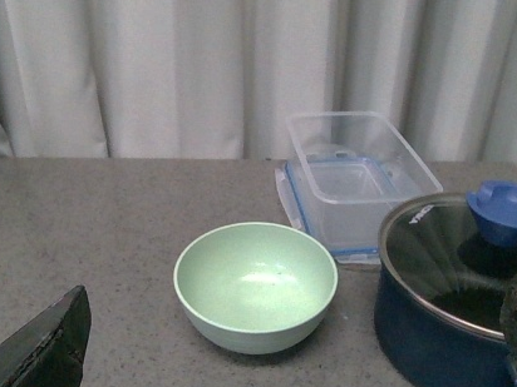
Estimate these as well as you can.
Q1. How much reach is still needed along the approach axis to get level with the dark blue pot at x=471, y=318 (cm)? A rough figure will do. Tell me briefly.
A1. The dark blue pot at x=471, y=318: 15 cm.

Q2. How far laterally do the gripper fingers have to travel to be aligned with the dark blue pot at x=471, y=318 (cm)? A rough figure will do. Tell me briefly.
A2. 13 cm right, more or less.

Q3. vertical gripper-frame offset to the dark blue pot at x=471, y=318 (cm)? A rough figure will do. Tell me briefly.
A3. Shift 16 cm down to line up.

